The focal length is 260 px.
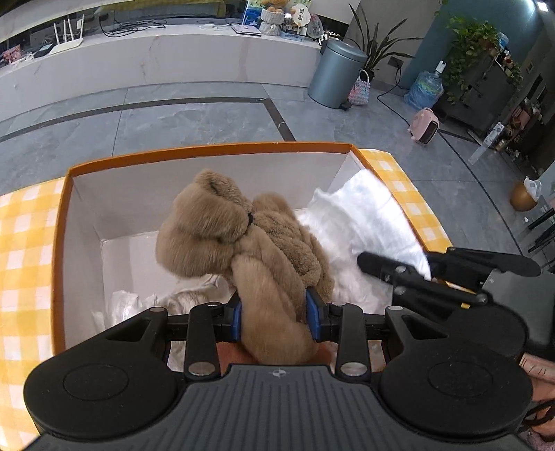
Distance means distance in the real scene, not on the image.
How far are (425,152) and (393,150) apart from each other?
35.2cm

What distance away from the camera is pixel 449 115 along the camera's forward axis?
2040mm

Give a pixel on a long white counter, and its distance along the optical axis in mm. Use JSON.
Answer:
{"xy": [156, 59], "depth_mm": 1027}

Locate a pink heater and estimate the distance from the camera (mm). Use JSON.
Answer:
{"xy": [425, 126], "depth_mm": 1416}

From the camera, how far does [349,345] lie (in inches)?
2.79

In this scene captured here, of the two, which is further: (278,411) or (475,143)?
(475,143)

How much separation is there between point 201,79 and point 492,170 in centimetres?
272.1

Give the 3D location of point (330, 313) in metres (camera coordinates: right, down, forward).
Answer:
(0.022, 0.035, 0.107)

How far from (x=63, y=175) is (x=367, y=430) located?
1115 millimetres

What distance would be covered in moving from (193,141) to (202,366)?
3.437ft

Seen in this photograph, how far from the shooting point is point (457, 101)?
1831mm

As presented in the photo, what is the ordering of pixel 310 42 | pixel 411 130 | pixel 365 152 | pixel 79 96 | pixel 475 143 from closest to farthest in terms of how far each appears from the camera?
pixel 365 152 → pixel 79 96 → pixel 310 42 → pixel 411 130 → pixel 475 143

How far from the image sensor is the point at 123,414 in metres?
0.041

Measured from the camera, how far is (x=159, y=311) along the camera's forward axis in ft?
0.298

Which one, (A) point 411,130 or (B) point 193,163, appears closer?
(B) point 193,163

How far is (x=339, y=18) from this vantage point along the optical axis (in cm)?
130.3

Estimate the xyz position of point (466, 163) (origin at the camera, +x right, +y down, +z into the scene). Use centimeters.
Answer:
(155.3, -57.2, 169.4)

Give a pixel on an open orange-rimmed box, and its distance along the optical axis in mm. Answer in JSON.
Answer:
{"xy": [208, 150], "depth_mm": 222}

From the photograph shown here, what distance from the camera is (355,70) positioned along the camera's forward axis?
1.236 metres

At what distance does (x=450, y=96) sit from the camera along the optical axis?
1858 mm

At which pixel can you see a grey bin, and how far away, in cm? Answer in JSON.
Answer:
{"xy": [336, 75], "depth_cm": 126.7}

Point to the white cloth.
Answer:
[361, 222]

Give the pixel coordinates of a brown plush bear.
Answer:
(239, 239)
